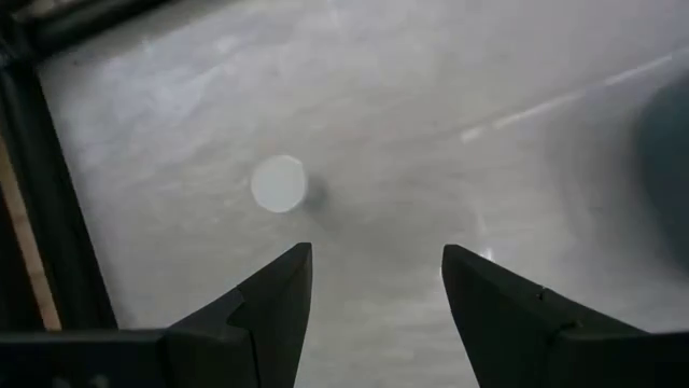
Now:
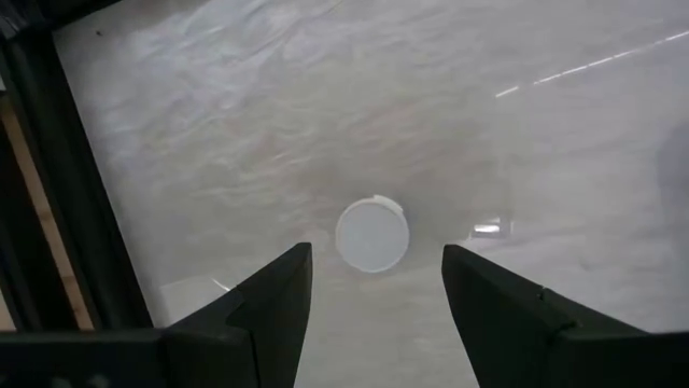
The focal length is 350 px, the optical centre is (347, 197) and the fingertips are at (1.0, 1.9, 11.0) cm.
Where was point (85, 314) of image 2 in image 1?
[51, 309]
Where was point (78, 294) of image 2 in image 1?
[46, 290]
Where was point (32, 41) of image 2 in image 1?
[19, 70]
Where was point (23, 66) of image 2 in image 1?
[10, 92]
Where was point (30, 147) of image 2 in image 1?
[13, 163]
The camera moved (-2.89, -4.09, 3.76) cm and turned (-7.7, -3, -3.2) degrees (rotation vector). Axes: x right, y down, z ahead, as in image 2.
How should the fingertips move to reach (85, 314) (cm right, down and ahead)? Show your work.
Match in image 1: (51, 309)
Lens distortion: small
Corrected for the turn = (51, 309) rotated by (7.7, 3, 3.2) degrees = (85, 241)
Parallax in y = 241 - 314 = -73 px
Pixels from centre = 241 - 197 = 44 px
Depth = (focal length * move down - pixels from centre * move ahead) / parallax = (350 * (-4.09) - 44 * 3.76) / (-73) = (-1431.5 - 165.44) / (-73) = -1596.94 / (-73) = 21.9 cm
Right of the camera: about -16.6 cm
Down from the camera: about 7.4 cm
Offset = (right, down, depth) - fingertips = (-16.6, 7.4, 21.9) - (1.0, 1.9, 11.0) = (-17.6, 5.5, 10.9) cm
Between the fingers? no
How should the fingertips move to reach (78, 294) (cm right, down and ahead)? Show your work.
Match in image 1: (46, 290)
Lens distortion: small
Corrected for the turn = (46, 290) rotated by (7.7, 3, 3.2) degrees = (80, 223)
Parallax in y = 223 - 294 = -71 px
Pixels from centre = 223 - 197 = 26 px
Depth = (focal length * move down - pixels from centre * move ahead) / parallax = (350 * (-4.09) - 26 * 3.76) / (-71) = (-1431.5 - 97.76) / (-71) = -1529.26 / (-71) = 21.5 cm
Right of the camera: about -16.8 cm
Down from the camera: about 6.1 cm
Offset = (right, down, depth) - fingertips = (-16.8, 6.1, 21.5) - (1.0, 1.9, 11.0) = (-17.8, 4.2, 10.5) cm
Between the fingers? no
